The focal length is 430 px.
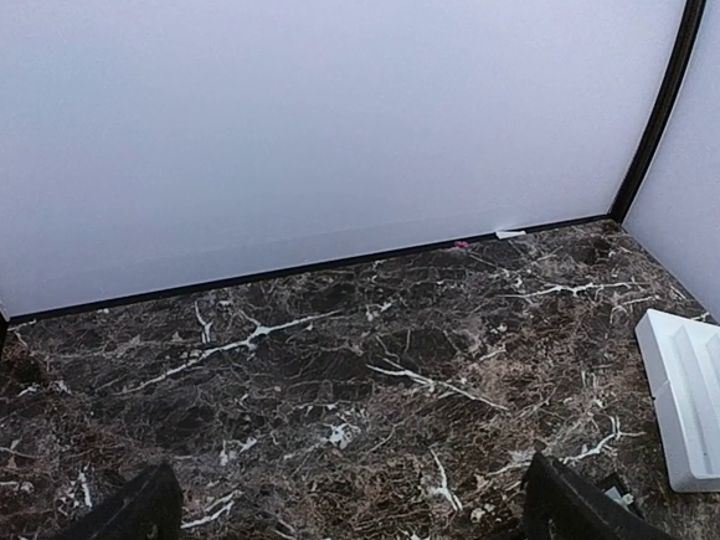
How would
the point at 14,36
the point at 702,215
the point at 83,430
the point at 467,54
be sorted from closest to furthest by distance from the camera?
the point at 14,36
the point at 83,430
the point at 467,54
the point at 702,215

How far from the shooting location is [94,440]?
0.359 meters

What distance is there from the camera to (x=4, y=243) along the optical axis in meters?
0.407

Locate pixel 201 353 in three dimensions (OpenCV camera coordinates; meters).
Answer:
(-0.182, 0.097, 0.463)

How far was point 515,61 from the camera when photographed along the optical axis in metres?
0.522

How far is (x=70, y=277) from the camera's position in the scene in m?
0.478

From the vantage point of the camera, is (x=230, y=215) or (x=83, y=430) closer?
(x=83, y=430)

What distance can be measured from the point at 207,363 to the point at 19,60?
394mm

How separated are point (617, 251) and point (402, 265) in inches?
17.39

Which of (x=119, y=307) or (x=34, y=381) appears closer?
(x=34, y=381)

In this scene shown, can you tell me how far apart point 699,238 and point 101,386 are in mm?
1028

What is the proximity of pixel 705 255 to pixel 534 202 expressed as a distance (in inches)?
15.43

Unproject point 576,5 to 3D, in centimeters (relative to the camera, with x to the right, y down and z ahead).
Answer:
(32.3, -38.5, 48.7)

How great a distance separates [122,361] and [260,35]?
39.7 centimetres

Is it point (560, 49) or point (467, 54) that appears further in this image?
point (560, 49)

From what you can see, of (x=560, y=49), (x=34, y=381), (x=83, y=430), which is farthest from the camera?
(x=560, y=49)

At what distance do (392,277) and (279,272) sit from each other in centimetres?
15.7

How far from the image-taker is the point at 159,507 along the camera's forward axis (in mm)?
80

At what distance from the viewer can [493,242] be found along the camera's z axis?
68.5cm

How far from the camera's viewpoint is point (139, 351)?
1.480 feet

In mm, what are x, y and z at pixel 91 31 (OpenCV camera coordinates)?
(-263, -235, 315)

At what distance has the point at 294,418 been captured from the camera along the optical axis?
0.418 metres

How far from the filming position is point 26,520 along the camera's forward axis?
274 mm
